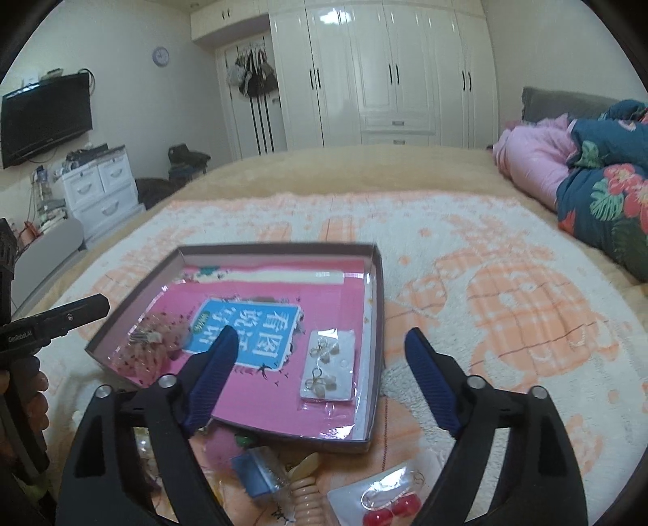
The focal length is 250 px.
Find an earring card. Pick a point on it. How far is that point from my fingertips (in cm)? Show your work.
Where the fingertips would meet: at (323, 334), depth ~ 12.9 cm
Earring card: at (329, 366), depth ~ 18.6 cm
Forward = object depth - fingertip depth = 18.6 - 12.9 = 5.7 cm
Right of the fingertips ~ 0.5 cm
Down from the fingertips ~ 4.3 cm
Straight-line distance = sqrt(forward**2 + right**2 + down**2) = sqrt(5.7**2 + 0.5**2 + 4.3**2) = 7.2 cm
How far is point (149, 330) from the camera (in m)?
0.21
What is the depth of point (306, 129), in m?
2.31
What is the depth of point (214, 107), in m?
2.52
